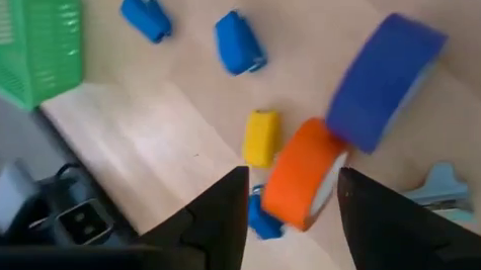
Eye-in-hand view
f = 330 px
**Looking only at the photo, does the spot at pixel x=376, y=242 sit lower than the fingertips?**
Yes.

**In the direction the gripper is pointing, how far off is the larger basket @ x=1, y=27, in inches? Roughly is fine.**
Looks like 11 inches.

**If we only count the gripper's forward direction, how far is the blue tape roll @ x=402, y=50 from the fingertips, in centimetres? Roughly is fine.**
Around 4 centimetres forward.

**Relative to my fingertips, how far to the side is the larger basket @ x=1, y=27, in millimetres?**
From here, 304 millimetres to the left.

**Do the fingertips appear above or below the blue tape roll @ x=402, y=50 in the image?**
The fingertips appear below the blue tape roll @ x=402, y=50 in the image.

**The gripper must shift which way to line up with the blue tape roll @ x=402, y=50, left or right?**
I'm going with right.

